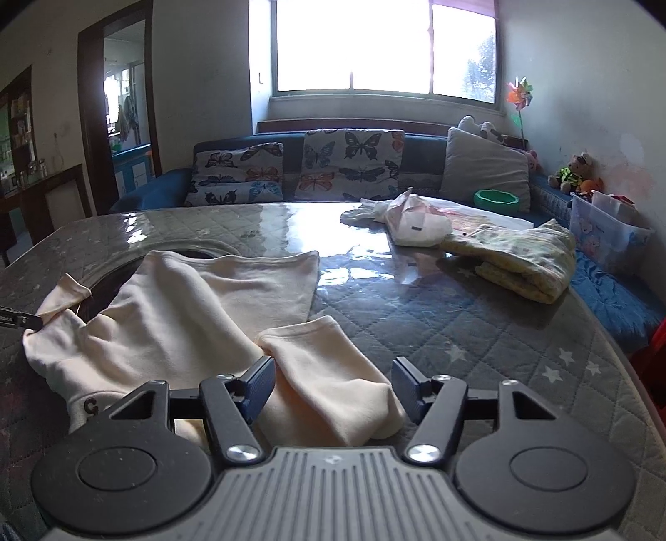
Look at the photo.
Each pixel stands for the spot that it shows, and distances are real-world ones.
How far would I have to move to get from the spot at (x=588, y=336) to the spot at (x=414, y=167) in a straight line? -> 5.6 feet
Find the distance between the spot at (x=495, y=48) and the camera. -> 6.1 feet
From the camera's point of view, which is nearer: the spot at (x=588, y=336) or the spot at (x=481, y=49)? -> the spot at (x=588, y=336)
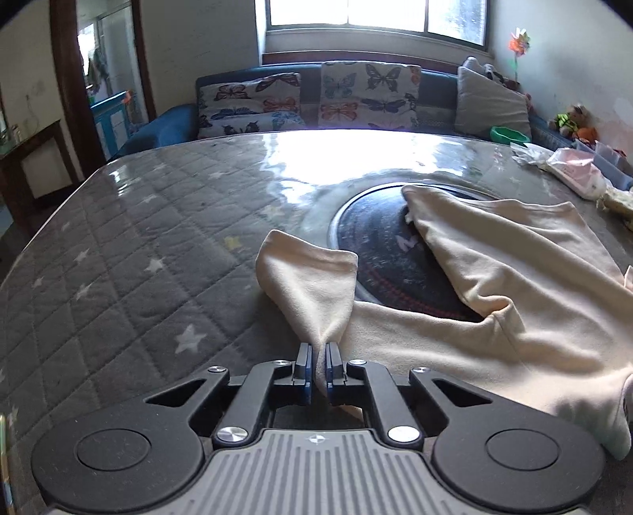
How far would I have to move to get from the spot at (x=462, y=358) to the spot at (x=570, y=281) in a straight line? -> 0.5 feet
Find the distance between the spot at (x=80, y=230) and the camera. -> 1.0 feet
From the camera's point of view, which is nearer: the spot at (x=306, y=31) or the spot at (x=443, y=326)? -> the spot at (x=443, y=326)
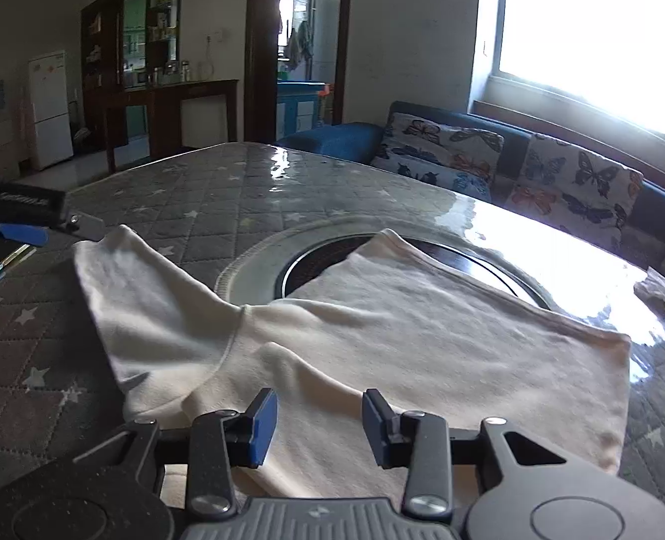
How far would I have to move to get from the spot at (x=480, y=12) to the spot at (x=119, y=151) in a straight line? -> 12.3 feet
Find the distance between the spot at (x=372, y=150) and the camera. -> 6.0 feet
From the camera's point of view, which is nearer: the spot at (x=458, y=129) or the spot at (x=77, y=46)? -> the spot at (x=458, y=129)
